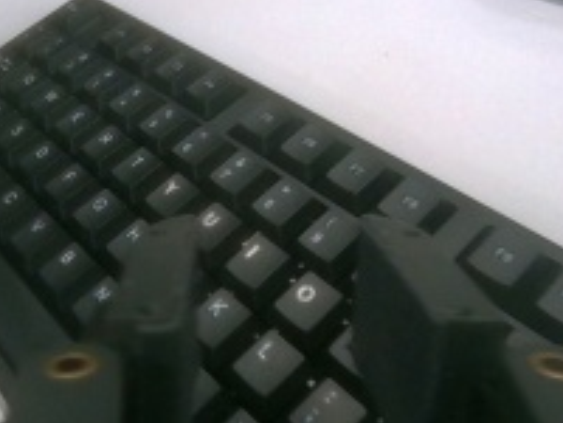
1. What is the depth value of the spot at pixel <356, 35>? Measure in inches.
10.3 inches
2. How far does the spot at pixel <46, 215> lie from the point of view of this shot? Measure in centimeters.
18.9 centimeters
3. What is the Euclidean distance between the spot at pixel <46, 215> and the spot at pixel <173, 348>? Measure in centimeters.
13.4 centimeters
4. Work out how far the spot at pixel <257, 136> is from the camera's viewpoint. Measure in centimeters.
19.7 centimeters
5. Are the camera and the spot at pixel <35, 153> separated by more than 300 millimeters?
no
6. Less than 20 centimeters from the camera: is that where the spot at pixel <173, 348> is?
yes
